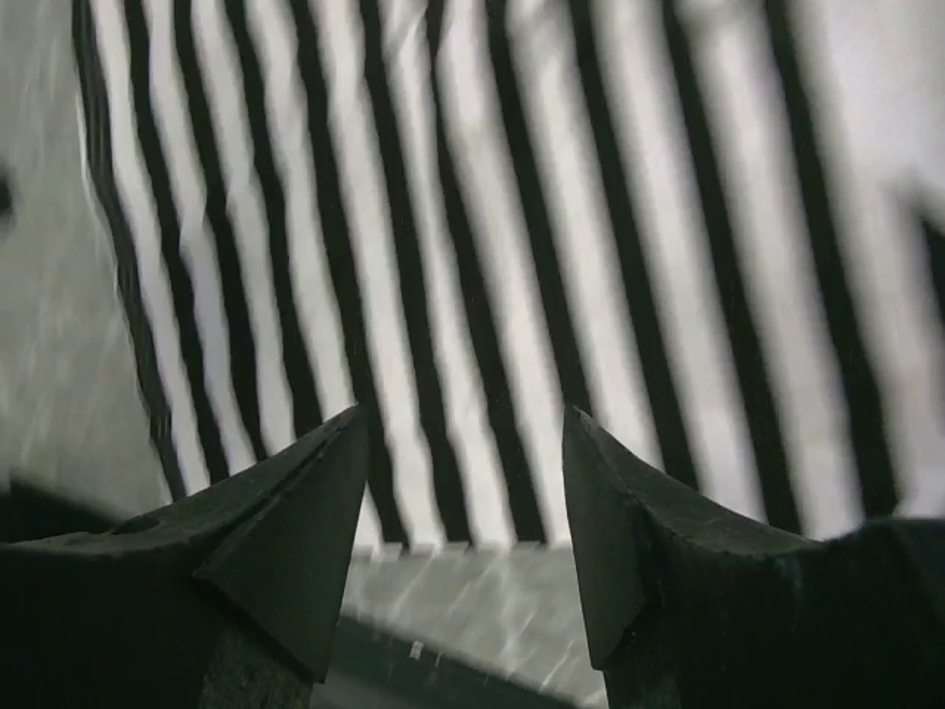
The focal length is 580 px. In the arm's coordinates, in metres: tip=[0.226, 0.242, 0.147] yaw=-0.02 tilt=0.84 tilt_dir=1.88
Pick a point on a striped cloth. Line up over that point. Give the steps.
Striped cloth: pixel (454, 214)
Where the gripper would land: (573, 366)
Error right in the picture ≈ -0.060 m
Error up in the picture ≈ 0.074 m
Picture right, in the arm's axes = (cos(yaw), sin(yaw)) = (cos(-0.02), sin(-0.02)) = (1.000, -0.020)
Picture up, in the arm's axes = (-sin(yaw), cos(yaw)) = (0.020, 1.000)
Move = error right * picture right + error up * picture up = -0.060 * (1.000, -0.020) + 0.074 * (0.020, 1.000) = (-0.059, 0.075) m
Target = tip + move = (0.226, 0.242) + (-0.059, 0.075) = (0.167, 0.317) m
Length of the move = sqrt((-0.059)^2 + 0.075^2) = 0.095 m
Lined up before the move (within 0.02 m)? 0.095 >= 0.02, so no
